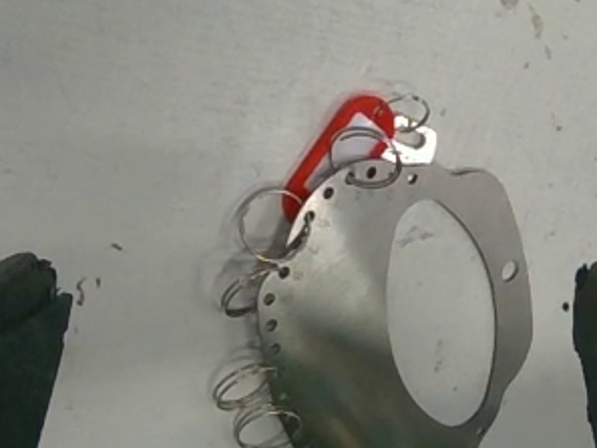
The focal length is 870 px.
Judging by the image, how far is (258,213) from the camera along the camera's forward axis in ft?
0.90

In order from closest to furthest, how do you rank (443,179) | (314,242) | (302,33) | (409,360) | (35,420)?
(35,420)
(302,33)
(314,242)
(443,179)
(409,360)

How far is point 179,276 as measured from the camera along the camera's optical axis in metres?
0.27

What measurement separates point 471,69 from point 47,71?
0.474ft

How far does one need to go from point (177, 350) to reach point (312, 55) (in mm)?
101

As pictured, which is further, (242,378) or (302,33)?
(242,378)

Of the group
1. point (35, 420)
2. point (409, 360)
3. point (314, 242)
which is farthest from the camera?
point (409, 360)

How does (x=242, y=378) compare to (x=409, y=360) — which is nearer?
(x=242, y=378)

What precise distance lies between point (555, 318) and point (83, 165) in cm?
22.3

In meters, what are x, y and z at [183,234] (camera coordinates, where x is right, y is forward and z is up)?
(-0.034, 0.262, -0.003)

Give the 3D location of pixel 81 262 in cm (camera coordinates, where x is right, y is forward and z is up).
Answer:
(-6.1, 24.9, -1.0)

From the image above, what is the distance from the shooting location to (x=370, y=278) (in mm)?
308

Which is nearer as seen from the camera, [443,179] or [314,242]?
[314,242]

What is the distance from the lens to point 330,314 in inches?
11.97

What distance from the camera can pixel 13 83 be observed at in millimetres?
221

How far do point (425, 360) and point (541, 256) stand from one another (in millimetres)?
66

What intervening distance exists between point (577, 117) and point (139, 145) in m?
0.18

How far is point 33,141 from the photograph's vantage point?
0.23 metres

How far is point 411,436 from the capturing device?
0.35 m

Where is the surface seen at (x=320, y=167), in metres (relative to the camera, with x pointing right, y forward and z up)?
(0.007, 0.278, 0.018)

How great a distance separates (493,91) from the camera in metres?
0.30

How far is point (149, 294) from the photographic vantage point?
264mm

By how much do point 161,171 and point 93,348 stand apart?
5.7cm
